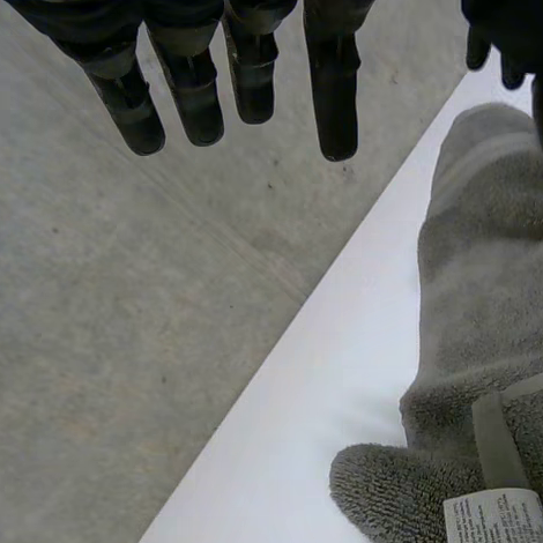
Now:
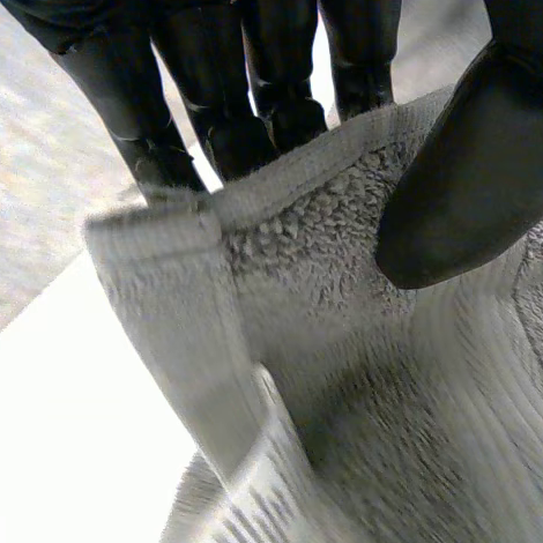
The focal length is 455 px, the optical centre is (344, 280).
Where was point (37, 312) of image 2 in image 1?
[218, 461]
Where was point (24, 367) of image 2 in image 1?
[216, 520]
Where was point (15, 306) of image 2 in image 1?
[198, 455]
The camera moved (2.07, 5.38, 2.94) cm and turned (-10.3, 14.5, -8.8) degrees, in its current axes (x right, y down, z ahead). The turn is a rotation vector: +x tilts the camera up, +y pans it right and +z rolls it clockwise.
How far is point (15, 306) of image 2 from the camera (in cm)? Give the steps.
Same point in image 1: (198, 455)
Lens distortion: small
With the camera's turn undone = (198, 455) rotated by (10.3, -14.5, 8.8) degrees = (46, 347)
Disparity in y = 347 − 306 = 41 px
Pixels from centre = 347 − 280 = 67 px
Depth = (focal length × move down − pixels from centre × move ahead) ÷ disparity = (455 × 5.38 − 67 × 2.94) ÷ 41 = (2447.9 − 196.98) ÷ 41 = 2250.92 ÷ 41 = 54.9 cm
